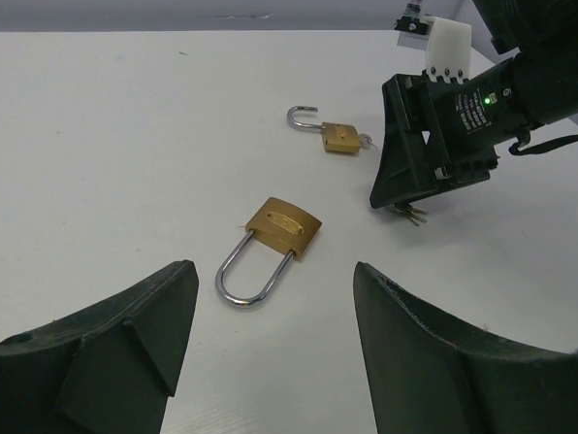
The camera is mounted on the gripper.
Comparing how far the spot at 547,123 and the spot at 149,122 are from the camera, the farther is the spot at 149,122.
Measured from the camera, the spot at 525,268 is 379 mm away.
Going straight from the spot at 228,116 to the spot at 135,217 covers 184 mm.
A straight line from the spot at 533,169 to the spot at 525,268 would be 190 mm long.
